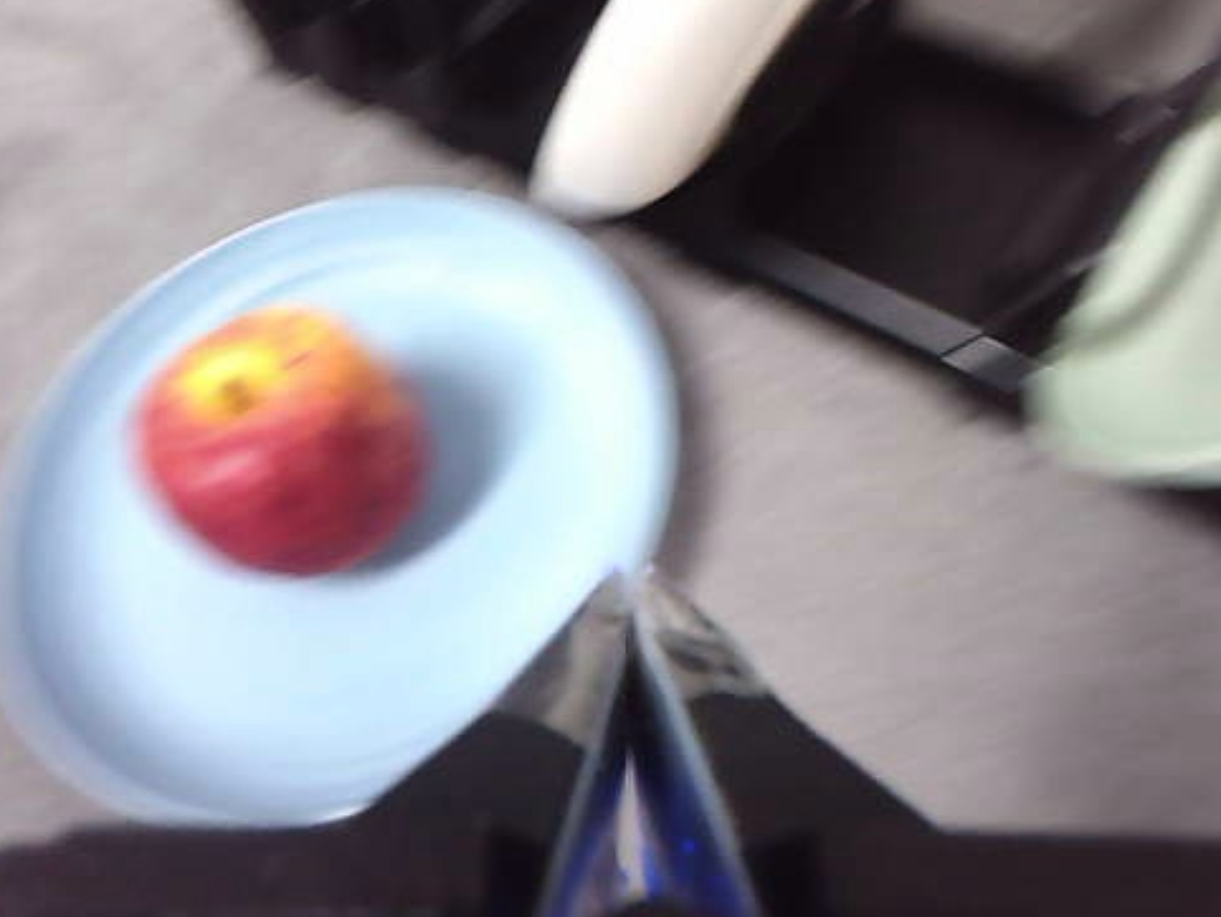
required jaw opening for the apple: 0.076 m
camera range to the blue plate: 0.359 m
measured distance the apple at [282, 434] to the blue plate at [487, 419]: 0.084 m
the apple distance from viewpoint: 0.286 m
